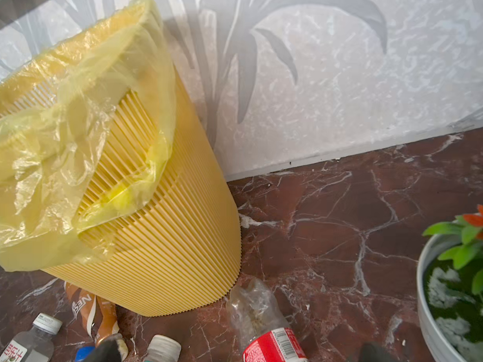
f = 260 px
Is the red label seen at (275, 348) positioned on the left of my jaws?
No
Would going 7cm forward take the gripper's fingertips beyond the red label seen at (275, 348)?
No
